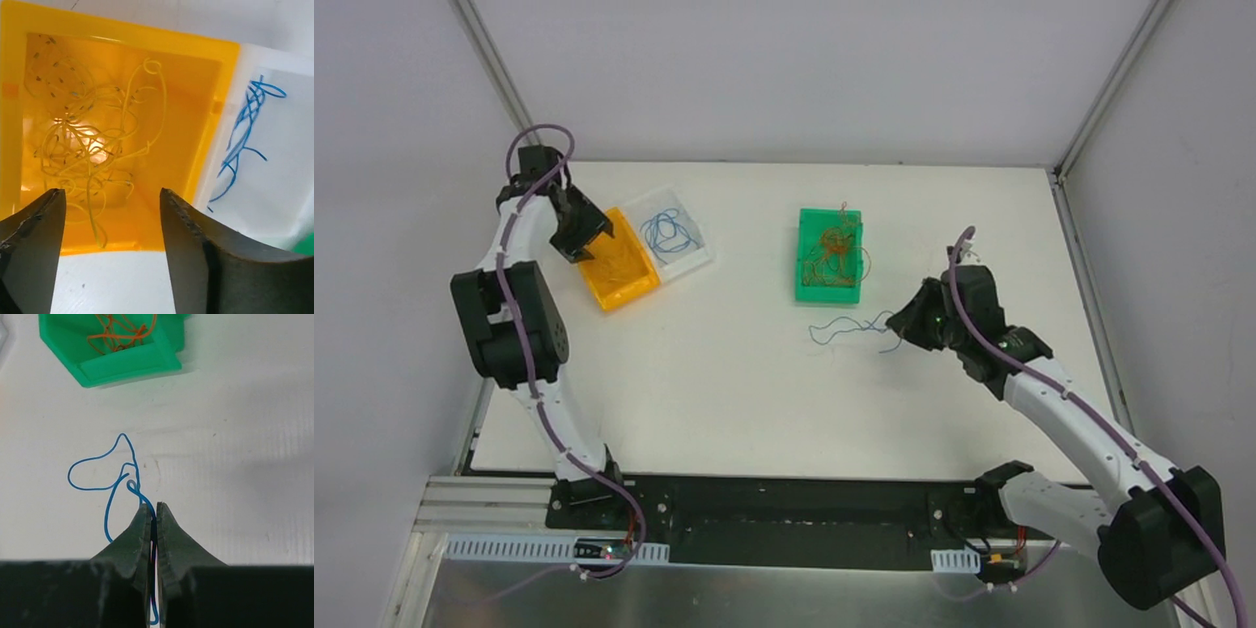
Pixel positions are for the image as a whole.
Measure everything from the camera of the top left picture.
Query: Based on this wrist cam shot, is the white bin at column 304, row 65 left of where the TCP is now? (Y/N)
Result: N.
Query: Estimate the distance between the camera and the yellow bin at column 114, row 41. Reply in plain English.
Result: Somewhere near 12.7 centimetres.
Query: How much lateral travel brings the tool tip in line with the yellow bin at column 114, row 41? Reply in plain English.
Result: 0.1 centimetres right.
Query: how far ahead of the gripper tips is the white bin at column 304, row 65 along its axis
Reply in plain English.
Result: 6.9 centimetres from the fingertips.
